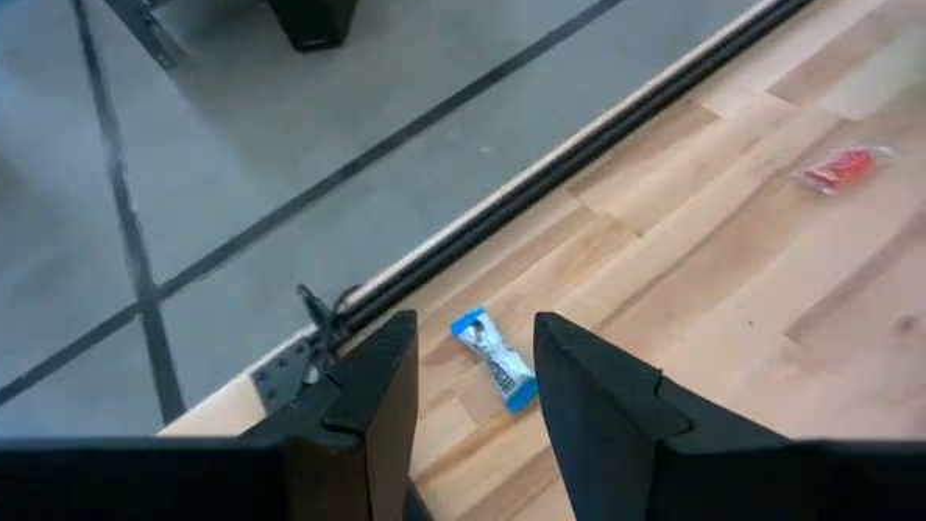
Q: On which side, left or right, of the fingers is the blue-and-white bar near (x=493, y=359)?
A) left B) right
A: B) right
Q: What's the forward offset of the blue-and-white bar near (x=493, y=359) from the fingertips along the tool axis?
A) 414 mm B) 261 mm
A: B) 261 mm
